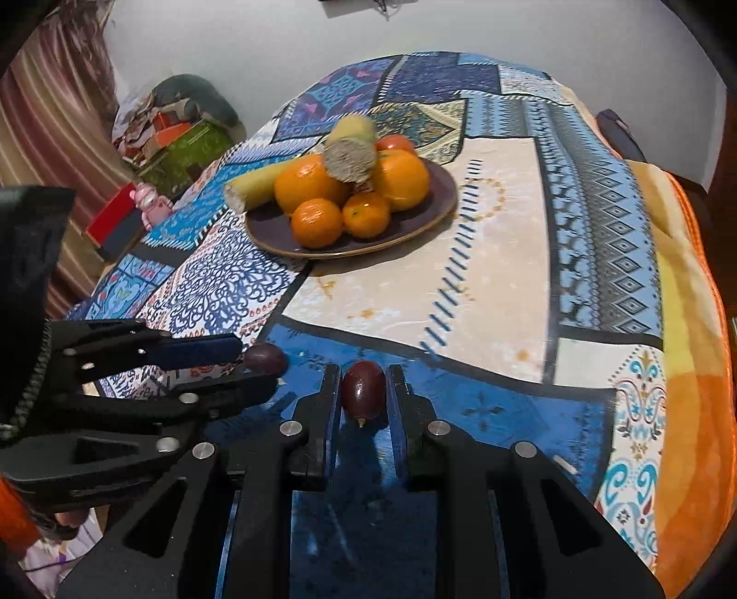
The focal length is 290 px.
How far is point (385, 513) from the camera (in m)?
0.101
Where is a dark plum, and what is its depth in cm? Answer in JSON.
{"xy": [363, 386], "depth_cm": 11.5}
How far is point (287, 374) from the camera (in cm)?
15.7
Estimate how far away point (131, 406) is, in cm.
7.6
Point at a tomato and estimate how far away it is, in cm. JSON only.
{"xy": [394, 143], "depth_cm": 23.8}
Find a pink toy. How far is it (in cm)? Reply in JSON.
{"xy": [150, 202], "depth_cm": 75.8}
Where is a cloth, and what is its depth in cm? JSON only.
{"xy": [498, 258], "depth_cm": 16.8}
